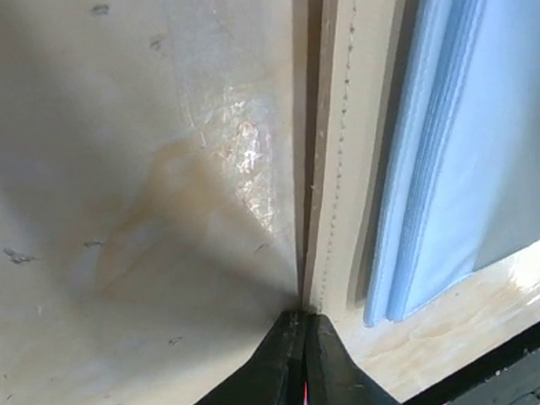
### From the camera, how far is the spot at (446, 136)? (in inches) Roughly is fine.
4 in, roughly.

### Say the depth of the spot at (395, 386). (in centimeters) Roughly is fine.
It's roughly 23 cm from the lens.

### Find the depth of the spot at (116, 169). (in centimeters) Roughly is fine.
About 9 cm from the camera.

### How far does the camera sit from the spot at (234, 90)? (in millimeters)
91 mm or so.

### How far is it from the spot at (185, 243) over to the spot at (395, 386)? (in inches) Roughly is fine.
Roughly 6 in.

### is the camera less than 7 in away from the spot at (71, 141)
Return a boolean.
true

